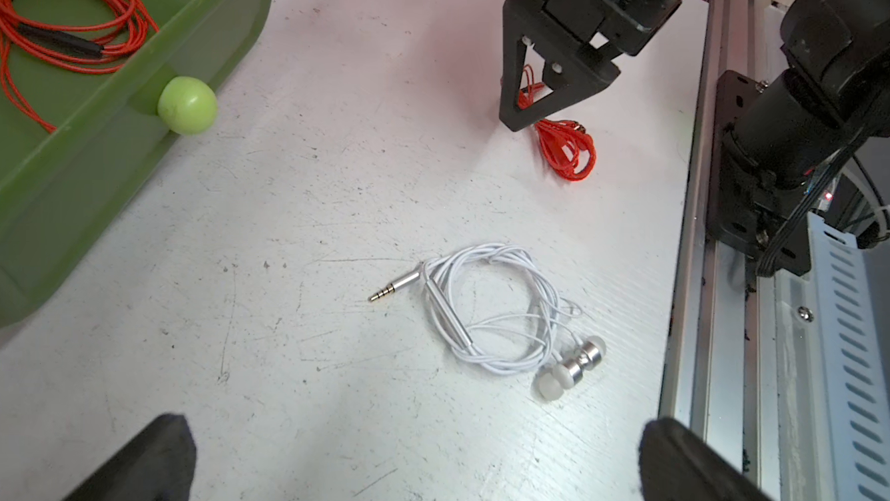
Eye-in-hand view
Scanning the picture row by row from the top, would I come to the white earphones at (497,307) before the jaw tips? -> Yes.
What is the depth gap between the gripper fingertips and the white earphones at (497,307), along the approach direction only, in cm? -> 13.6 cm.
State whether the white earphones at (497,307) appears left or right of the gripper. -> Right.
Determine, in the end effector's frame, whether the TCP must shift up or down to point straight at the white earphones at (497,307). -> Down.
